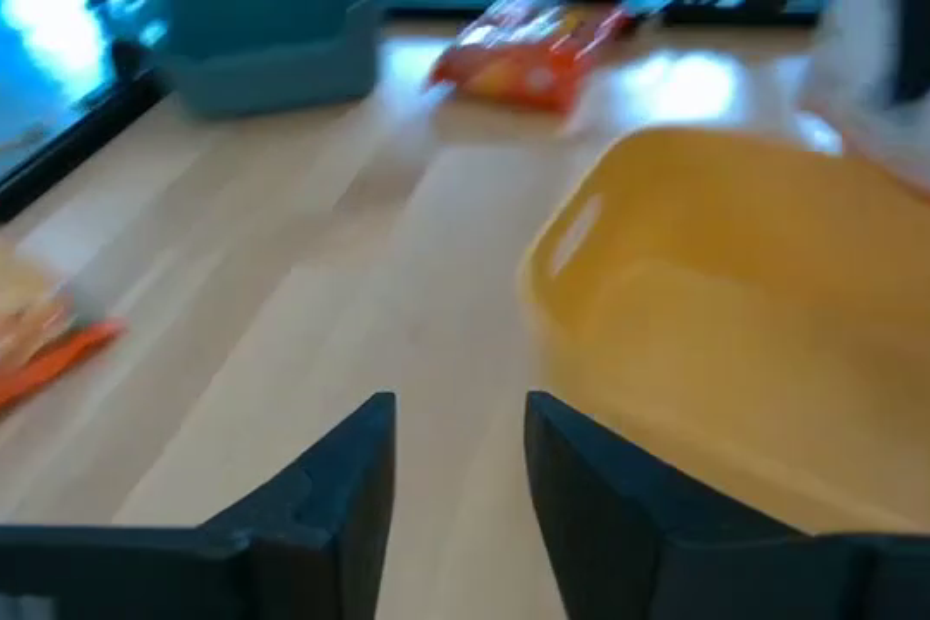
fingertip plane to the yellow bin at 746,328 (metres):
0.153
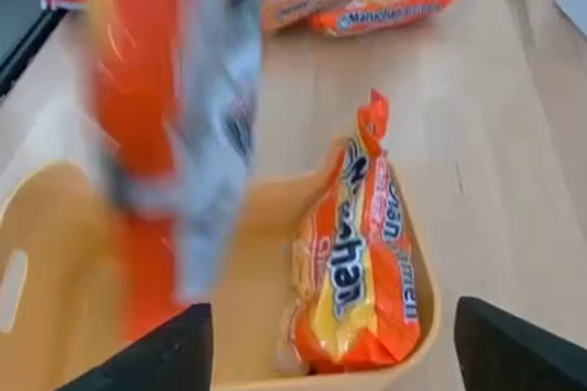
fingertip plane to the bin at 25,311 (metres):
0.119
